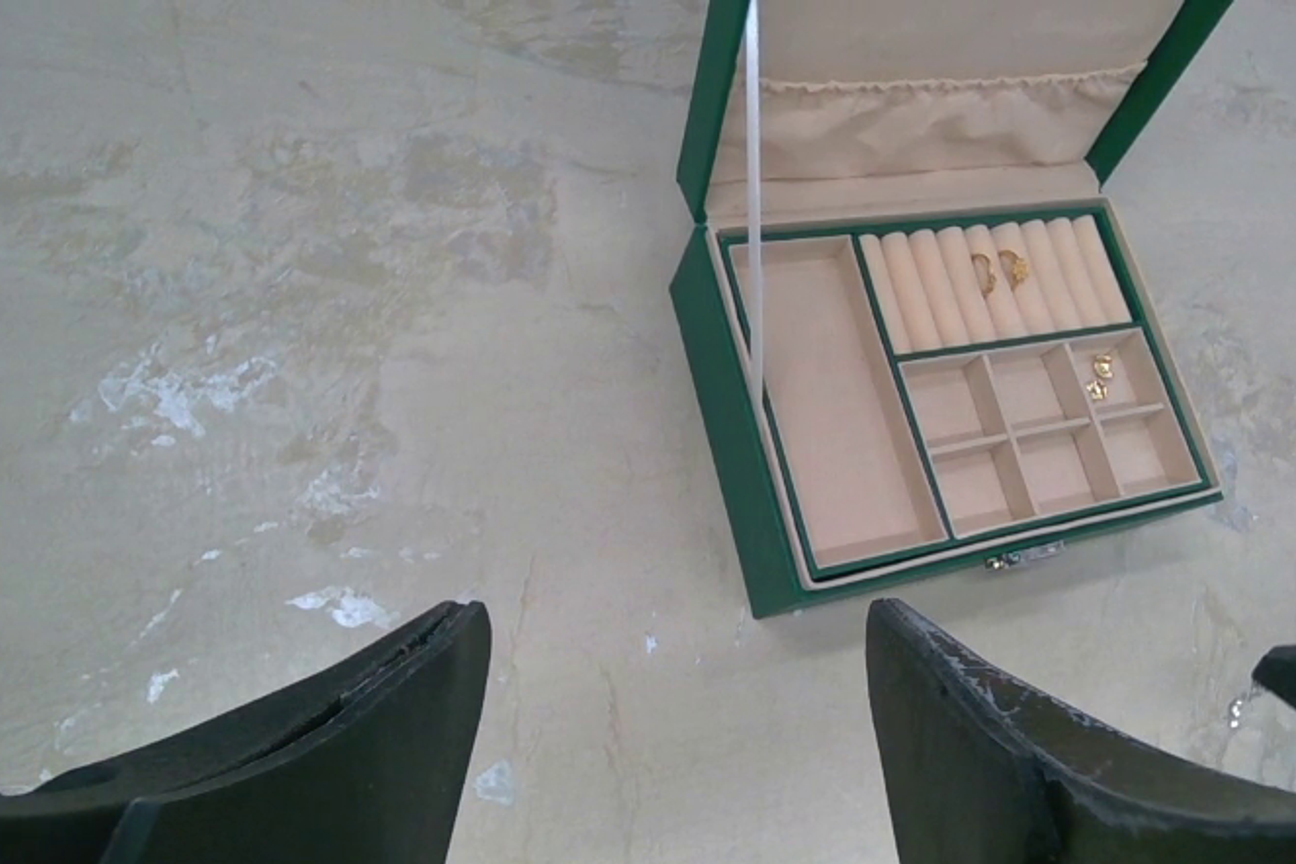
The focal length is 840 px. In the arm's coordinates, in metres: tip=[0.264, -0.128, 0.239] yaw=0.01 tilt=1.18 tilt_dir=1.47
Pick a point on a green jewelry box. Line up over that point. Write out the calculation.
Green jewelry box: pixel (966, 431)
Spot straight below the gripper: (565, 709)
Gap right in the image ≈ 0.175 m
Gap up in the image ≈ 0.126 m
Image right, in the arm's axes = (cos(yaw), sin(yaw)) = (cos(0.01), sin(0.01)) = (1.000, 0.010)
Image up, in the arm's axes = (-sin(yaw), cos(yaw)) = (-0.010, 1.000)
Move = gap right × image right + gap up × image up = 0.175 × (1.000, 0.010) + 0.126 × (-0.010, 1.000) = (0.174, 0.128) m
Goal = tip + move = (0.264, -0.128) + (0.174, 0.128) = (0.438, 0.000) m
Length of the move = √(0.174² + 0.128²) = 0.216 m
Lined up before moving (within 0.02 m)? 0.216 ≥ 0.02, so no
